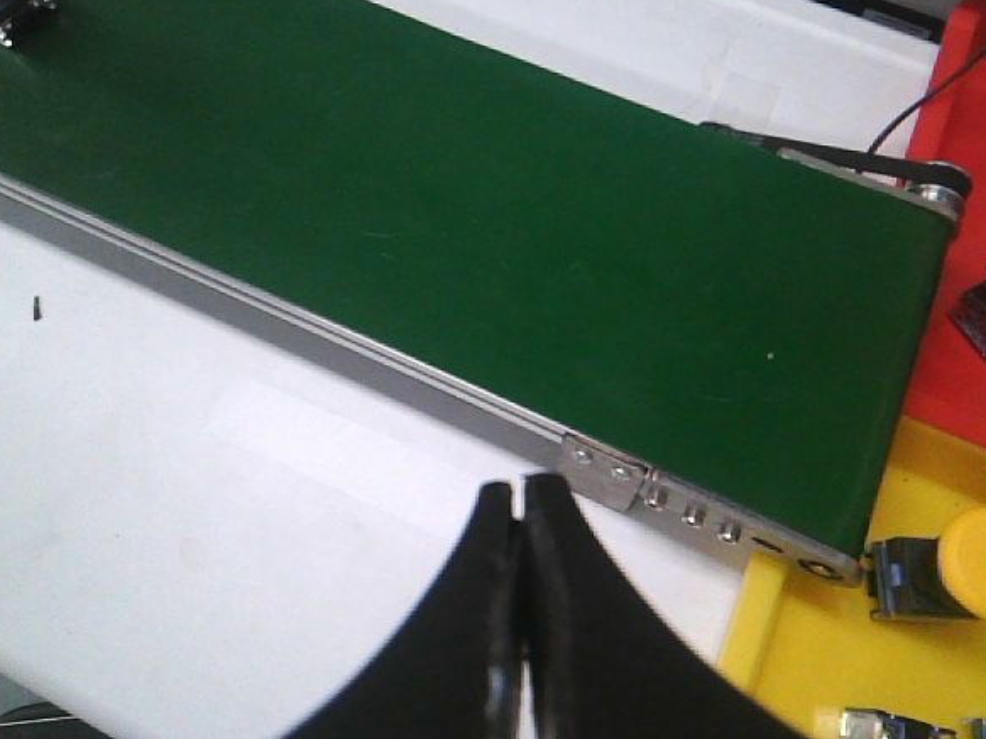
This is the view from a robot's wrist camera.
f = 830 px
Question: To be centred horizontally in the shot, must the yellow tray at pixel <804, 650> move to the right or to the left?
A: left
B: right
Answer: A

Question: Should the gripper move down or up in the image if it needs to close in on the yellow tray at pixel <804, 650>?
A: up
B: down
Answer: B

